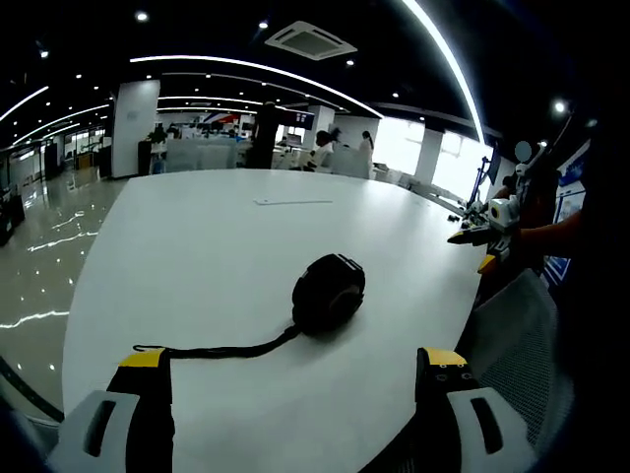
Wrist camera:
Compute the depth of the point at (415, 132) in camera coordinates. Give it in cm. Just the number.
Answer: 487.5
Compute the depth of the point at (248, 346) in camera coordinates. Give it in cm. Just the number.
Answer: 20.1
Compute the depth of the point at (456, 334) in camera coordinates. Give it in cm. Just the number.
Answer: 25.1
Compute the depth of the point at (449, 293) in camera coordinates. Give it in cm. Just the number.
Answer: 35.4
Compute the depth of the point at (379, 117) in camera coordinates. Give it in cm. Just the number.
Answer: 559.6
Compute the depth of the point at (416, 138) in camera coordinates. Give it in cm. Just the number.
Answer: 491.1
